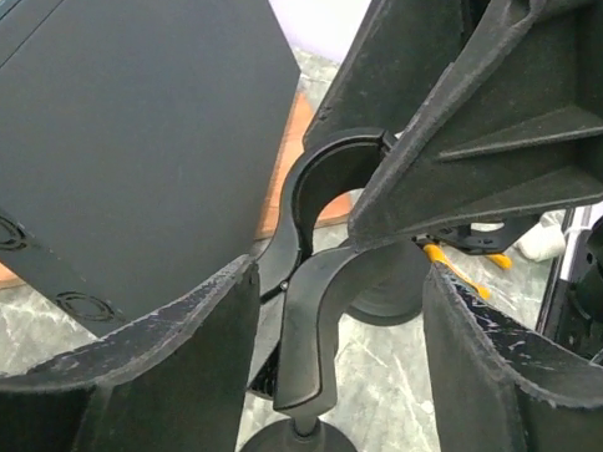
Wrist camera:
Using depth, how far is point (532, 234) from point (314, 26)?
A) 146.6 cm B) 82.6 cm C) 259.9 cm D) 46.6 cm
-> D
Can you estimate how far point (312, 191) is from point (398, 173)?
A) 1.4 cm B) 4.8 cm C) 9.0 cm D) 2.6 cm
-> B
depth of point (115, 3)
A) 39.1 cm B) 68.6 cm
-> A
